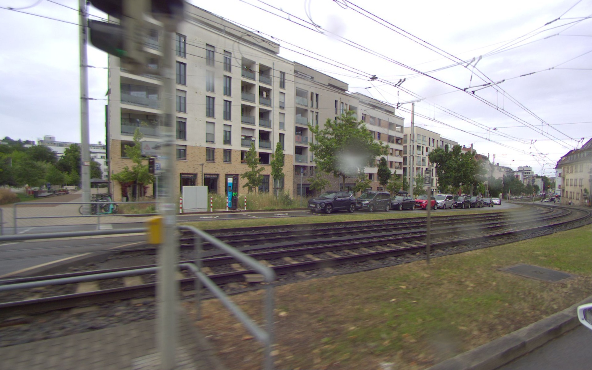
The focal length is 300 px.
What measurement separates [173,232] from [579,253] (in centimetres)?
1120

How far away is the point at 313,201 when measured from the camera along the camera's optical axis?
73.0 feet

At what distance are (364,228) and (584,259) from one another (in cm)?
624

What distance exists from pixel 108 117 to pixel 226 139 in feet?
42.0

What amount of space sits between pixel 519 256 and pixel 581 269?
1064 millimetres

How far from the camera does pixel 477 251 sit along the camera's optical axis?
6931mm

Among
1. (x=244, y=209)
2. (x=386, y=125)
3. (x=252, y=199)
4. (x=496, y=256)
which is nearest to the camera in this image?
(x=496, y=256)

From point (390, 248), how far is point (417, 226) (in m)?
5.41

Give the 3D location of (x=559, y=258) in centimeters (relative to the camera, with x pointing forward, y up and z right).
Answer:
(648, -147, 558)

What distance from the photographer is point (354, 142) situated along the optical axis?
2711 cm

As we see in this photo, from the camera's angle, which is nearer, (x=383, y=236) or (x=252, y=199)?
(x=383, y=236)

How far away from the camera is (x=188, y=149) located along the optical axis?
3391cm

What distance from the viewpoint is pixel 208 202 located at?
20437mm

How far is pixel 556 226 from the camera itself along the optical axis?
13.7 metres

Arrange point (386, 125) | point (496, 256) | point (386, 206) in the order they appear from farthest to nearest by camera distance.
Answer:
point (386, 125)
point (386, 206)
point (496, 256)

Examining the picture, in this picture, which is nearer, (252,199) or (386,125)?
(252,199)

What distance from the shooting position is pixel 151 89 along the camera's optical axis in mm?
2245

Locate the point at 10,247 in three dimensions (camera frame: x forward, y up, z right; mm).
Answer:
(7364, -1410, -6978)

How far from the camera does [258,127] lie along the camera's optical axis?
41329 millimetres

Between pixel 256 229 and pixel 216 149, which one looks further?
pixel 216 149

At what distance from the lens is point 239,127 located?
3887 centimetres

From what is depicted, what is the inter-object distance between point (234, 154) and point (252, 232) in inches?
1142

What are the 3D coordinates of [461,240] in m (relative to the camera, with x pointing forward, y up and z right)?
(9.38, -1.59, 5.05)
